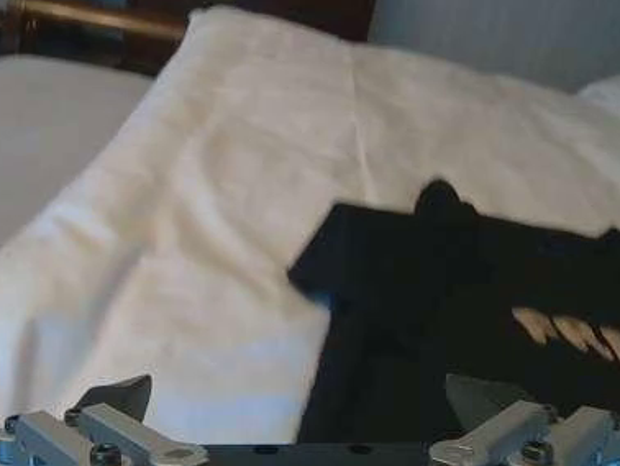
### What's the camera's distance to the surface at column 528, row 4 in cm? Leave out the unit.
350

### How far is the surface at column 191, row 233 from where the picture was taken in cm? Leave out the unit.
54

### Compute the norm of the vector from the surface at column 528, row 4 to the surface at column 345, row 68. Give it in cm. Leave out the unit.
267

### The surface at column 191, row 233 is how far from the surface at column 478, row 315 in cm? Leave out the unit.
24

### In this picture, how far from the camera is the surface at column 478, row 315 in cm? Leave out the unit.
51

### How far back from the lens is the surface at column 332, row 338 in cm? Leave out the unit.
42

